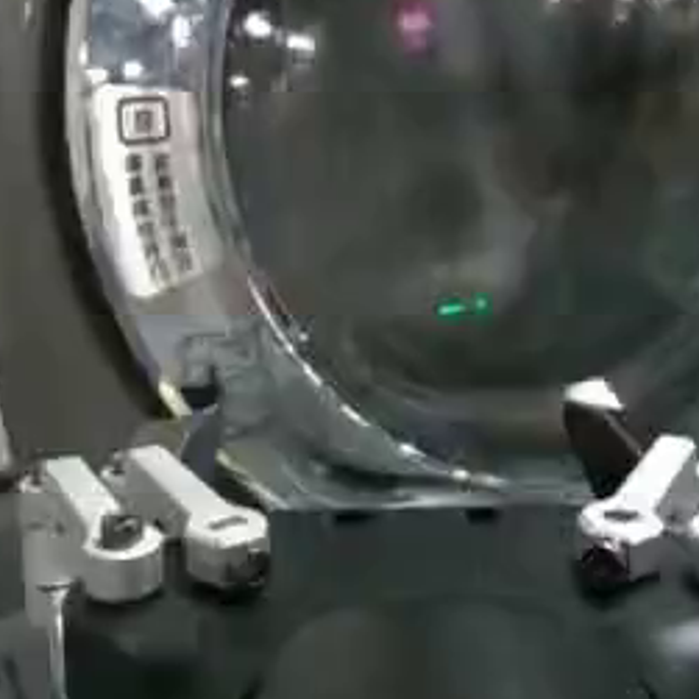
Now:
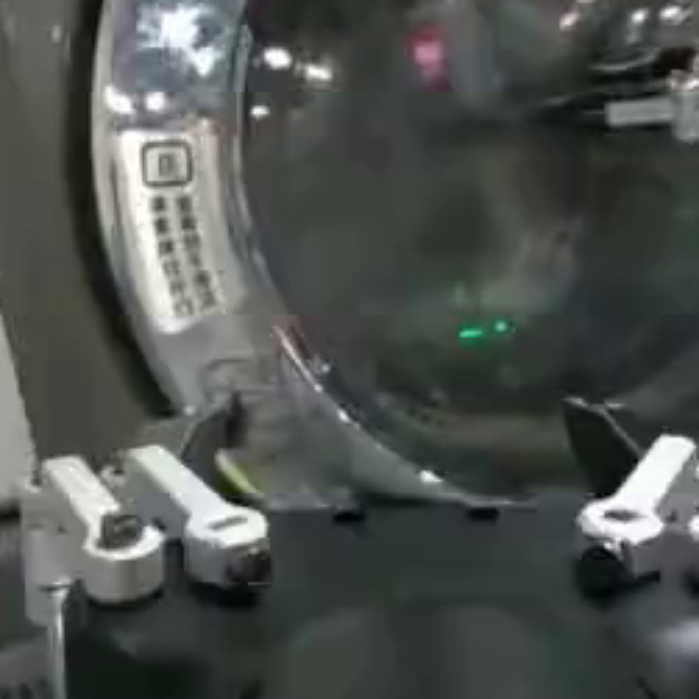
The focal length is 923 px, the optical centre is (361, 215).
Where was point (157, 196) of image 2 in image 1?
[133, 154]
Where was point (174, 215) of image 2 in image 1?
[150, 174]
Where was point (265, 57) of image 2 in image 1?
[246, 25]
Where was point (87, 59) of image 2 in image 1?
[62, 14]
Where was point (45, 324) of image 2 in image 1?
[13, 288]
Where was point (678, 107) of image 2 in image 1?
moved
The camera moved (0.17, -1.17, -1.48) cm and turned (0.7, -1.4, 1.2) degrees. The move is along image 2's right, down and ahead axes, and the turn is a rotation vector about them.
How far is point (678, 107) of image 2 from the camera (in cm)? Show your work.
Match in image 1: it moved, so can't triangulate
Estimated depth ≈ 40.5 cm
